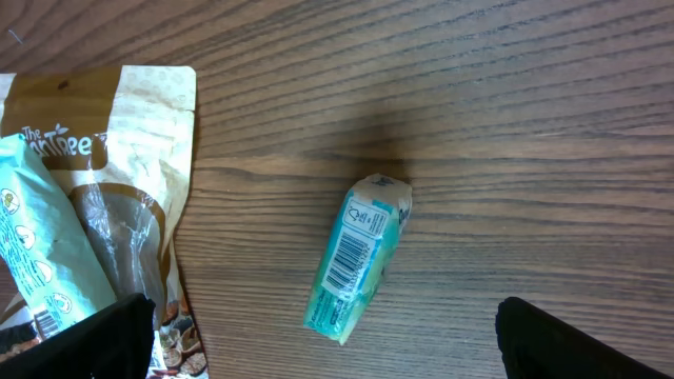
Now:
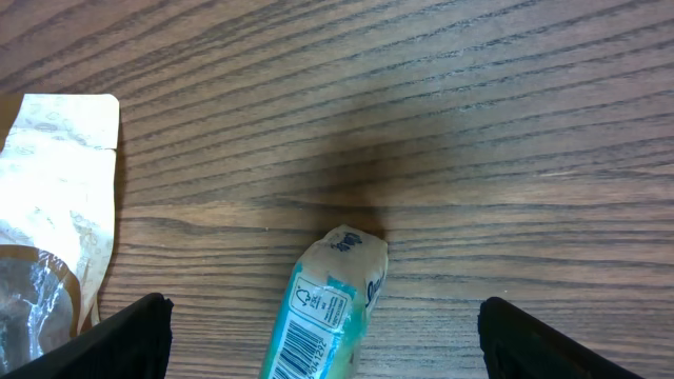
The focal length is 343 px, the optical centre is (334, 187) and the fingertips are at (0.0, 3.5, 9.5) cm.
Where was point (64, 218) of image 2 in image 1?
[155, 165]
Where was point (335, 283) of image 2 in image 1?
[378, 204]
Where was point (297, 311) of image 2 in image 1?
[349, 225]
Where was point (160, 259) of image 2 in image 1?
[226, 201]
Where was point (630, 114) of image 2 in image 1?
[609, 87]
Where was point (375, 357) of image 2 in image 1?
[398, 280]
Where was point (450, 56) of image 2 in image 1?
[468, 38]
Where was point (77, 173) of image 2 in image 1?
[166, 129]
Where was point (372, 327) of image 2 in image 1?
[397, 255]
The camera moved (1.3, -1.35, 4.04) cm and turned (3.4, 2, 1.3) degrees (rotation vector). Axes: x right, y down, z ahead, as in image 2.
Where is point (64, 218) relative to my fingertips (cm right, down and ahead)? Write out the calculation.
In image 1: (155, 165)
Lens distortion: small
Without the rotation = (155, 165) rotated by (-3.4, -2, -1.3) degrees = (140, 189)
Disparity in x = 140 - 64 = 76 px
Pixels from centre = 140 - 334 = -194 px
Depth = (focal length · move right - pixels from centre · move ahead) / disparity = (343 · 1.3 - (-194) · 4.04) / 76 = (445.9 - (-783.76)) / 76 = 1229.66 / 76 = 16.2 cm
Right of the camera ≈ -12.9 cm
Down from the camera ≈ 1.5 cm
Offset = (right, down, depth) - fingertips = (-12.9, 1.5, 16.2) - (0.0, 3.5, 9.5) = (-12.9, -2.0, 6.7) cm
Is that point where the fingertips would close? no
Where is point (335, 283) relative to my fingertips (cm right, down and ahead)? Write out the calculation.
In image 1: (378, 204)
Lens distortion: small
Without the rotation = (378, 204) rotated by (-3.4, -2, -1.3) degrees = (367, 224)
Disparity in y = 224 - 283 = -59 px
Pixels from centre = 224 - 187 = 37 px
Depth = (focal length · move down - pixels from centre · move ahead) / disparity = (343 · (-1.35) - 37 · 4.04) / (-59) = (-463.05 - 149.48) / (-59) = -612.53 / (-59) = 10.4 cm
Right of the camera = (x - centre x) · depth / focal length = (335 - 334) · 10.4 / 343 = 0.0 cm
Down from the camera = (y - centre y) · depth / focal length = (283 - 187) · 10.4 / 343 = 2.9 cm
Offset = (right, down, depth) - fingertips = (0.0, 2.9, 10.4) - (0.0, 3.5, 9.5) = (0.0, -0.6, 0.9) cm
Is that point where the fingertips would close? maybe
